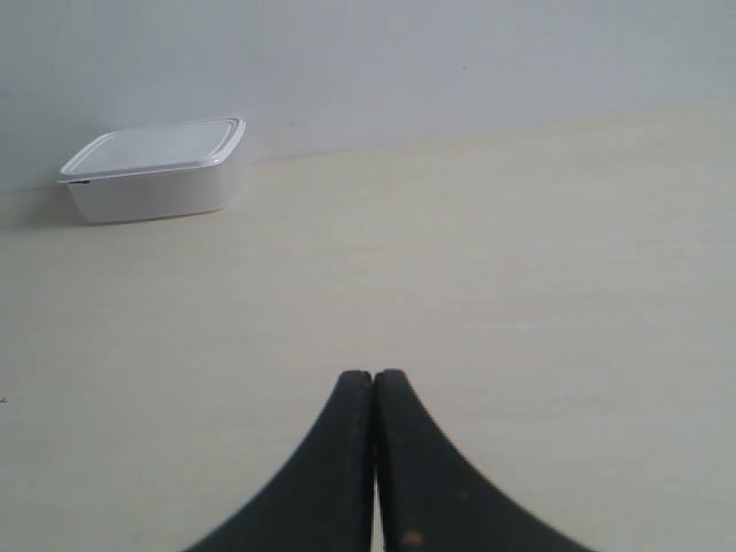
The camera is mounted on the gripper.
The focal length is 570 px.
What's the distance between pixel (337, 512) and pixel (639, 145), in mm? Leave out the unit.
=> 632
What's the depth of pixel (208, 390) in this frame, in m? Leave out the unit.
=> 0.39
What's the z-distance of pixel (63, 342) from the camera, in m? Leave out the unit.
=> 0.46
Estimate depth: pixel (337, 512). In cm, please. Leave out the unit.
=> 7
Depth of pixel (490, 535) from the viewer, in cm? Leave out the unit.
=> 6
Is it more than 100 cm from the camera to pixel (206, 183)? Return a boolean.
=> False
